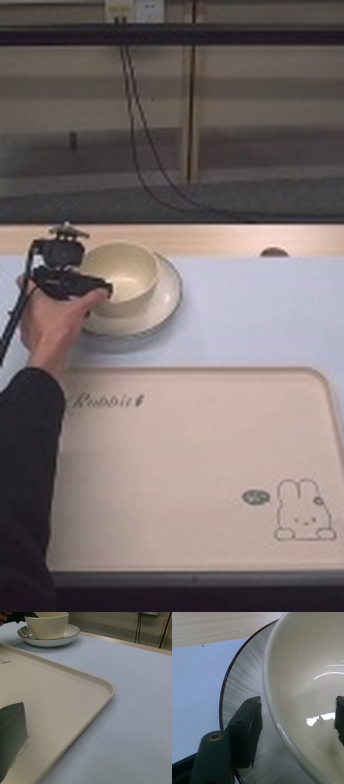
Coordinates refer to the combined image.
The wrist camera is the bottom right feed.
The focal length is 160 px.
(1) From the camera, how far is the round white saucer at pixel (243,684)? Measure in meters.
Solution: Along the camera's viewing axis, the round white saucer at pixel (243,684) is 0.123m out.
(2) How far does the surface at (264,744) lie from the point of view of this shot? Measure in meters.
Solution: In camera coordinates, the surface at (264,744) has a depth of 0.117m.
(3) Quick one: depth of the surface at (201,702)? Measure in meters.
Solution: From the lens, the surface at (201,702) is about 0.143m away.
(4) What distance separates the surface at (246,733) from the camera? Measure in meters.
Solution: From where the picture was taken, the surface at (246,733) is about 0.070m away.
(5) Need to know the nearer one: the surface at (234,748) or the surface at (266,768).
Solution: Between the surface at (234,748) and the surface at (266,768), the lens is nearest to the surface at (234,748).
(6) Is the surface at (204,715) further away from the camera than the surface at (173,629)? Return a boolean.
Solution: False
